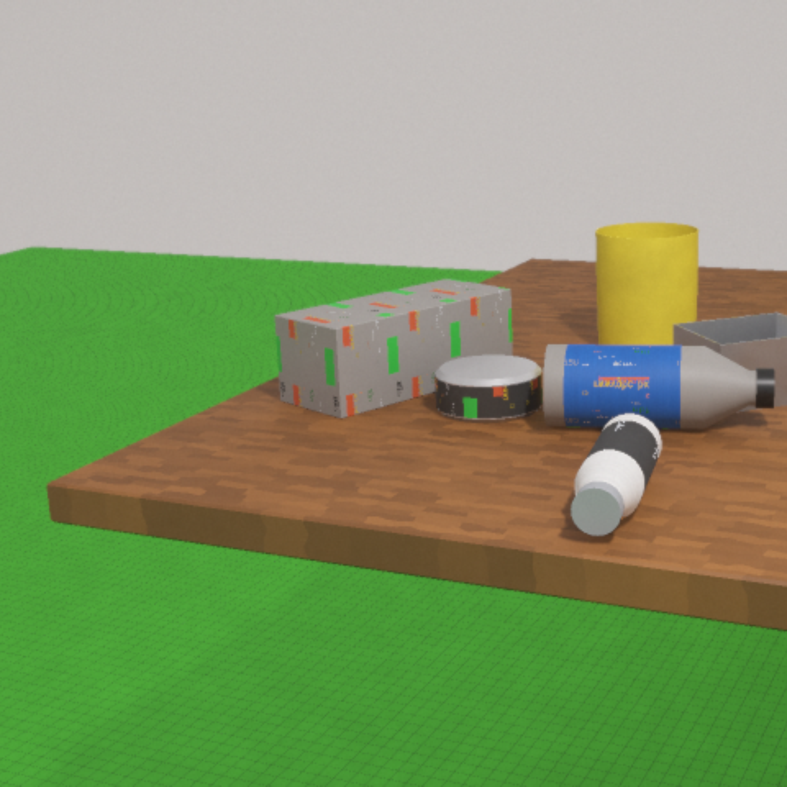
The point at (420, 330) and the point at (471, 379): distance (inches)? About 3.7 inches.
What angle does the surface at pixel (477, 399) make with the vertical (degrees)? About 0°.
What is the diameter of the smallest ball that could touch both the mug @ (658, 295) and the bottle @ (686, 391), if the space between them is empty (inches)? About 6.5 inches.
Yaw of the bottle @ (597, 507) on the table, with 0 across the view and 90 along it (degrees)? About 72°.
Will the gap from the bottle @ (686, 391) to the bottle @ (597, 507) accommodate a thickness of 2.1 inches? Yes.
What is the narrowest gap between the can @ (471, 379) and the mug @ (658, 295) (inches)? About 5.7 inches.
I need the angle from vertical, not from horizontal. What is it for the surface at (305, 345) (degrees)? About 0°.
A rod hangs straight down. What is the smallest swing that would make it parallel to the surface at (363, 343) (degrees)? About 0°.
